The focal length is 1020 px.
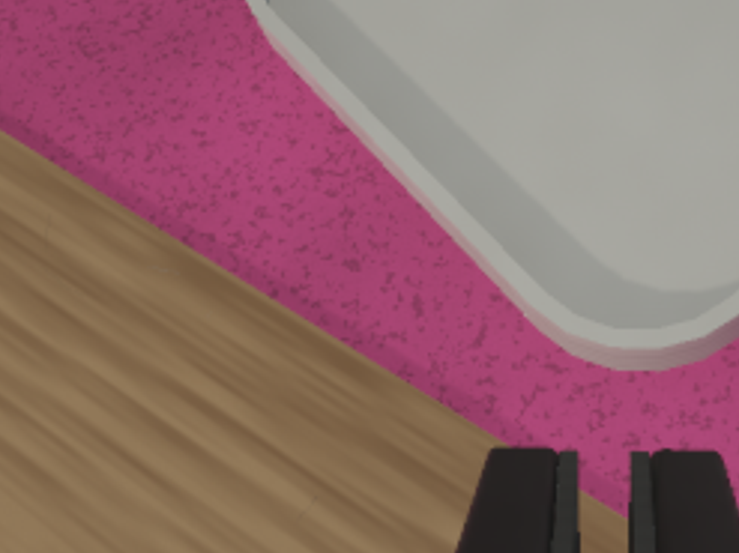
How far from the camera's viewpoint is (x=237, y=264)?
22.0 centimetres

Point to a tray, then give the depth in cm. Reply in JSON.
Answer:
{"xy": [641, 37], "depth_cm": 21.6}

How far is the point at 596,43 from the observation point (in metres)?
0.219

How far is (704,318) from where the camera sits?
175 millimetres

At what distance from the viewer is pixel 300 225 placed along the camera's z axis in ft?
0.723

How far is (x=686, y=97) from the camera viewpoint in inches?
8.11

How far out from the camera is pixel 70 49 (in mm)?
263

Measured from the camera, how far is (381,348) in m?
0.202
